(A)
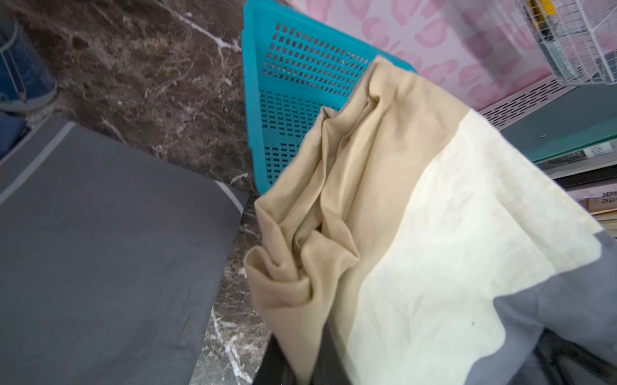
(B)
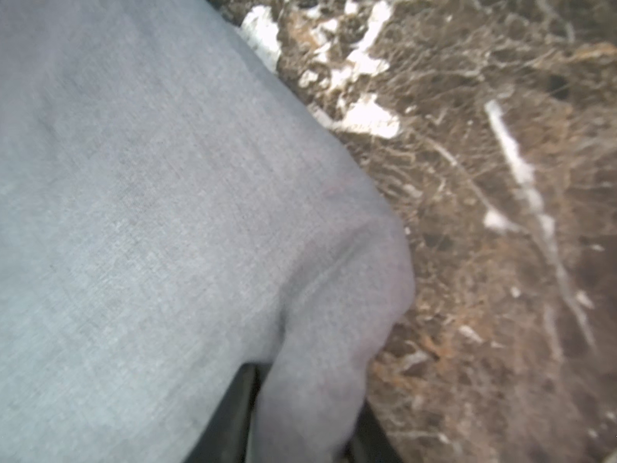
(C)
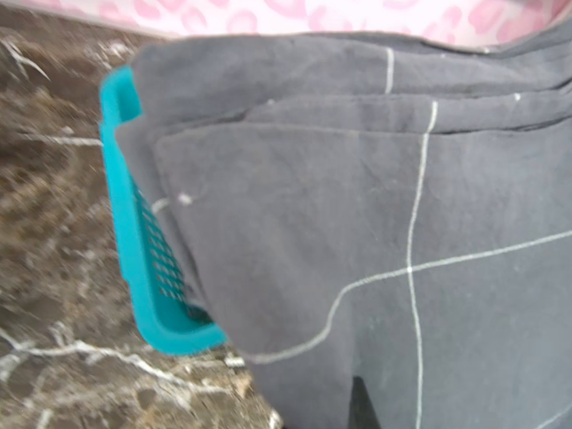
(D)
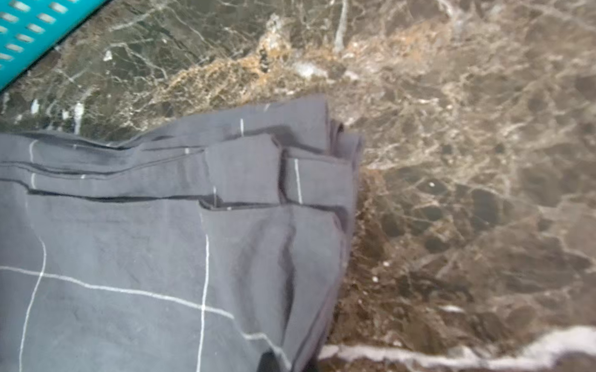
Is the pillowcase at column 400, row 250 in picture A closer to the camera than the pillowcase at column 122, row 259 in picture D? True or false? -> true
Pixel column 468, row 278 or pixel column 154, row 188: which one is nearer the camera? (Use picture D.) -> pixel column 468, row 278
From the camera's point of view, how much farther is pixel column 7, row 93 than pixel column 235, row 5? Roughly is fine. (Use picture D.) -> 53 mm
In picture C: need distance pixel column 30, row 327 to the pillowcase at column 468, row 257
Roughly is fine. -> 375 mm
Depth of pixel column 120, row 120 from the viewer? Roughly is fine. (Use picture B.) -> 95 mm
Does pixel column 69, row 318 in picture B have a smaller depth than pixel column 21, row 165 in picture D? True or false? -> true
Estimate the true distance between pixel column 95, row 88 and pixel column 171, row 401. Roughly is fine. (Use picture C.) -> 382 mm
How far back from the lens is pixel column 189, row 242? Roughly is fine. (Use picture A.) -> 262 mm
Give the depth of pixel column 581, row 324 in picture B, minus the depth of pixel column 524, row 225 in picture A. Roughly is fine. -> -25 mm
